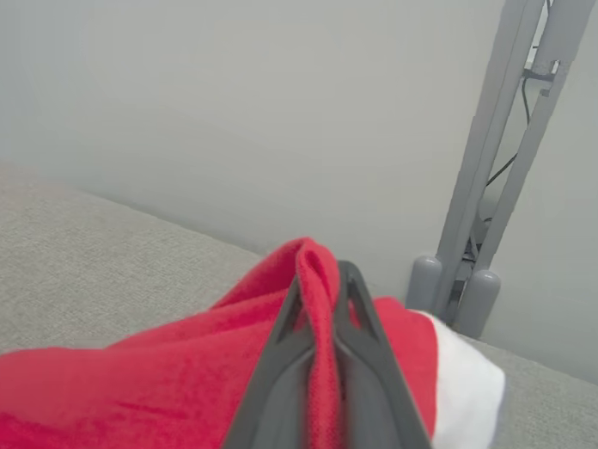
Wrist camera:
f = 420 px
Compute the depth of the surface at column 58, row 204 in camera coordinates.
Answer: Roughly 41.3 cm.
Depth to the surface at column 165, row 270, please.
Answer: Roughly 32.9 cm.
I'm trying to figure out if the surface at column 182, row 283 or the surface at column 551, row 430 is closer to the camera. Which?
Answer: The surface at column 551, row 430.
I'm trying to figure out if the surface at column 560, row 427 or the surface at column 85, row 233 is closer to the camera. Which?
Answer: The surface at column 560, row 427.
Tell me the distance between the camera and the surface at column 563, row 404.
Answer: Roughly 24.5 cm.
Not the pixel distance, the real one: how far is the surface at column 551, row 430 from the surface at column 563, row 404?
Answer: Roughly 2.6 cm.
Estimate how far the surface at column 85, row 233 lies from the surface at column 58, row 204 in the physical scene.
Answer: Roughly 7.2 cm.
